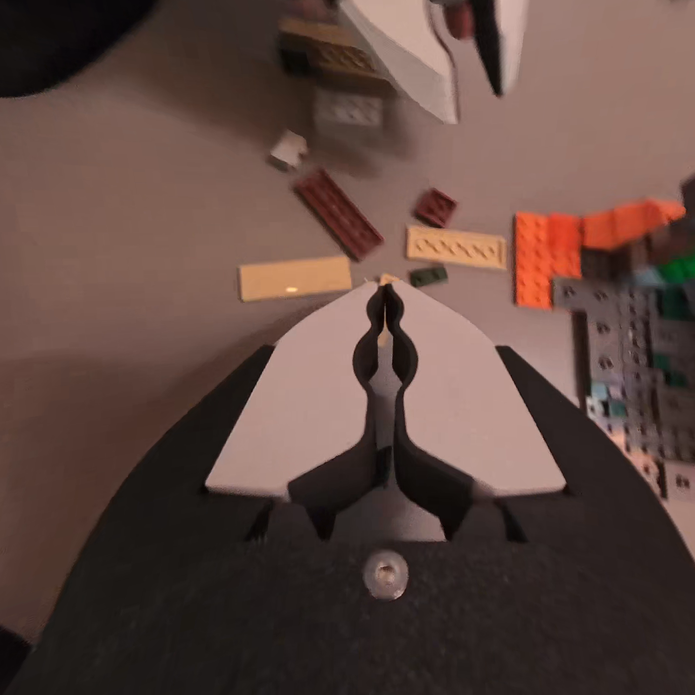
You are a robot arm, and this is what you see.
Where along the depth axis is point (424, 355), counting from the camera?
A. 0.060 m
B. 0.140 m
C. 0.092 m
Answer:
C.
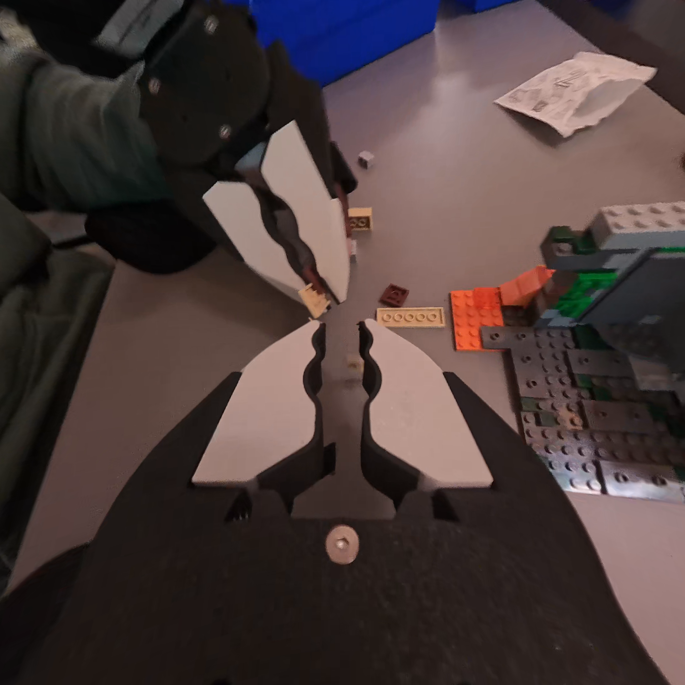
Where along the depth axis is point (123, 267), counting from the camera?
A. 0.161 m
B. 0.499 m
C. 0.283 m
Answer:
C.
